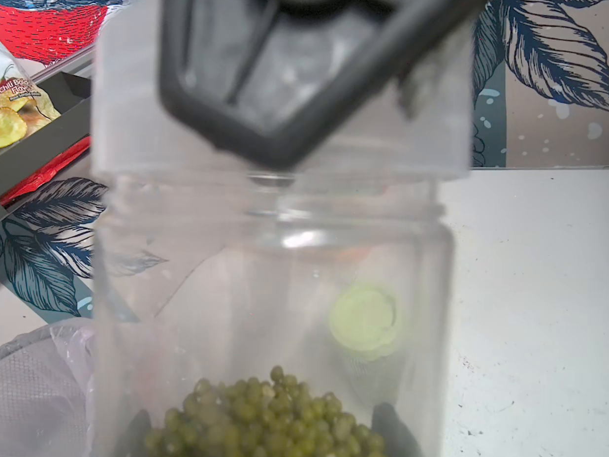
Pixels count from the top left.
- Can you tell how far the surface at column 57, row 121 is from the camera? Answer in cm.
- about 36.9 centimeters
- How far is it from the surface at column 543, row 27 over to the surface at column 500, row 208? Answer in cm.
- about 25.1 centimeters
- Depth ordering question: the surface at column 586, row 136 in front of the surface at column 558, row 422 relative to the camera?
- no
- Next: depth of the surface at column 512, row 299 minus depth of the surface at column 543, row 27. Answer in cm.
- about -10.2 centimeters
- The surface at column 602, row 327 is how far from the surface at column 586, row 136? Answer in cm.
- about 34.8 centimeters
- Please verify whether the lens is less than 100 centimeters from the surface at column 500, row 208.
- yes
